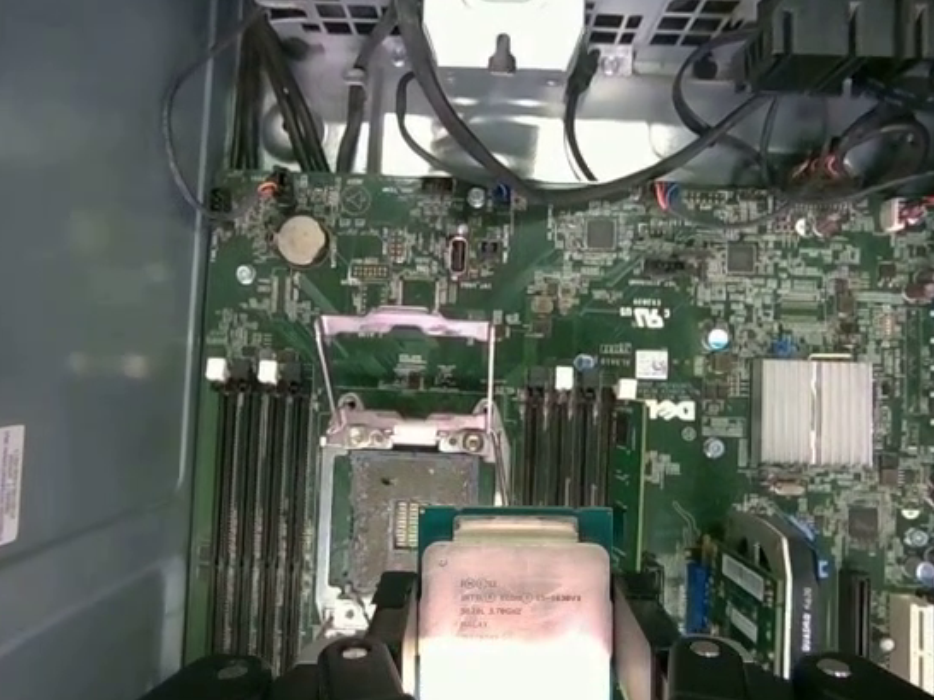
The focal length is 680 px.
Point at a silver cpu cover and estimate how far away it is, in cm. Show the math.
Pixel: (811, 403)
Endpoints: (753, 414), (873, 414)
Span in the image = 873 − 753 = 120 px
Real span ≈ 4.5 cm
Depth = focal length × real span ÷ span in the image = 680 × 4.5 ÷ 120 = 25.5 cm
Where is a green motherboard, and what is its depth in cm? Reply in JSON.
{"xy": [634, 320], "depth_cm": 27.8}
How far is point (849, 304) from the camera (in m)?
0.275
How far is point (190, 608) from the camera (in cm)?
27.2
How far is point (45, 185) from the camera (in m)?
0.173
